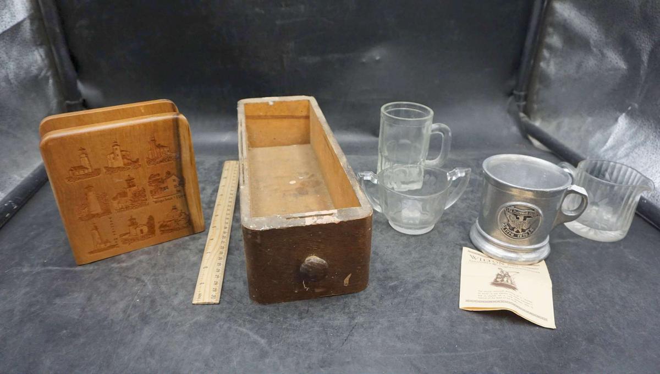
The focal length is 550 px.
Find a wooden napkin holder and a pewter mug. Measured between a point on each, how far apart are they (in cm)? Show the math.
Wooden napkin holder: at (122, 176), depth ~ 59.4 cm
Pewter mug: at (522, 207), depth ~ 58.4 cm
Gap across the image ~ 43.3 cm
Depth gap = 59.4 - 58.4 = 1.0 cm
Distance = sqrt(gap across the image**2 + depth gap**2) = sqrt(43.3**2 + 1.0**2) = 43.3 cm
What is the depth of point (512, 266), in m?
0.612
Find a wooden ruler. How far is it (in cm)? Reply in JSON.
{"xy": [218, 238], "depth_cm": 65.9}
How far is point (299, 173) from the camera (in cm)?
75.0
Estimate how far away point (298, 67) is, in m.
0.914
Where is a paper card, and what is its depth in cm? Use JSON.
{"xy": [506, 287], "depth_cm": 57.9}
